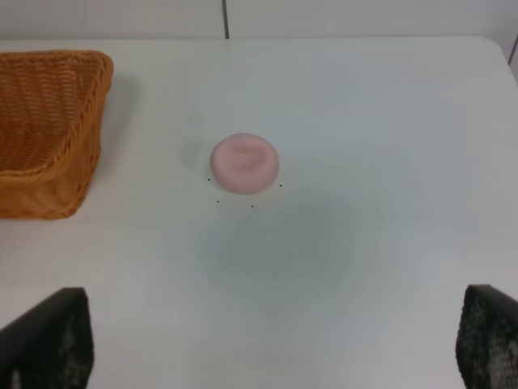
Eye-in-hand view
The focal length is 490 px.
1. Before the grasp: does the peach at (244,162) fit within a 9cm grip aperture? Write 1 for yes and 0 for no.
1
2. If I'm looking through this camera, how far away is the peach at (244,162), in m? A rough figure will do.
roughly 0.49m
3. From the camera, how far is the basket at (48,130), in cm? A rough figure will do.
roughly 55cm
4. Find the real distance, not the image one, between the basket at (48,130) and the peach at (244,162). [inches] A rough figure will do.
roughly 9in
